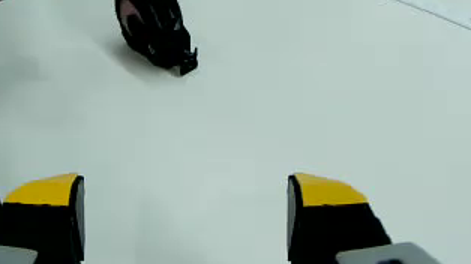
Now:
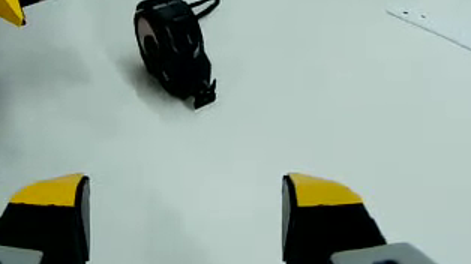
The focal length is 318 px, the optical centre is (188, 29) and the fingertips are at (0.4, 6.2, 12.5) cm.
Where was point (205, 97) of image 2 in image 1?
[189, 64]
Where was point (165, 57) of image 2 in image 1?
[150, 33]
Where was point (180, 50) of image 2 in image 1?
[163, 24]
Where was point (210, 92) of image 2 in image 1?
[193, 59]
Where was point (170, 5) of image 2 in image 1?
out of view
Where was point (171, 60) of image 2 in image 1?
[155, 35]
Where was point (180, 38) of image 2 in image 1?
[163, 13]
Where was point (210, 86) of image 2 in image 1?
[192, 54]
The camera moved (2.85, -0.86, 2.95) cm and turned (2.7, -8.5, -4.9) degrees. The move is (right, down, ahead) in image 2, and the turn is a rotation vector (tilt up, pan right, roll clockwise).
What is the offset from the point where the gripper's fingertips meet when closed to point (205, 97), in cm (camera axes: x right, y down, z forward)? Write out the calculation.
Match in image 1: (189, 64)
Lens distortion: small
With the camera's turn undone = (189, 64) rotated by (-2.7, 8.5, 4.9) degrees = (233, 82)
Disparity in x = 233 - 205 = 28 px
Pixels from centre = 233 - 188 = 45 px
Depth = (focal length · move right - pixels from centre · move ahead) / disparity = (318 · 2.85 - 45 · 2.95) / 28 = (906.3 - 132.75) / 28 = 773.55 / 28 = 27.6 cm
Right of the camera = (x - centre x) · depth / focal length = (205 - 188) · 27.6 / 318 = 1.5 cm
Down from the camera = (y - centre y) · depth / focal length = (97 - 29) · 27.6 / 318 = 5.9 cm
Offset = (right, down, depth) - fingertips = (1.5, 5.9, 27.6) - (0.4, 6.2, 12.5) = (1.1, -0.3, 15.1) cm
Would the fingertips close on that exact spot? no
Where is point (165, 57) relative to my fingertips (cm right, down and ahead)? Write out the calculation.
Match in image 1: (150, 33)
Lens distortion: small
With the camera's turn undone = (150, 33) rotated by (-2.7, 8.5, 4.9) degrees = (196, 47)
Disparity in x = 196 - 165 = 31 px
Pixels from centre = 196 - 188 = 8 px
Depth = (focal length · move right - pixels from centre · move ahead) / disparity = (318 · 2.85 - 8 · 2.95) / 31 = (906.3 - 23.6) / 31 = 882.7 / 31 = 28.5 cm
Right of the camera = (x - centre x) · depth / focal length = (165 - 188) · 28.5 / 318 = -2.1 cm
Down from the camera = (y - centre y) · depth / focal length = (57 - 29) · 28.5 / 318 = 2.5 cm
Offset = (right, down, depth) - fingertips = (-2.1, 2.5, 28.5) - (0.4, 6.2, 12.5) = (-2.5, -3.7, 16.0) cm
Would the fingertips close on that exact spot? no
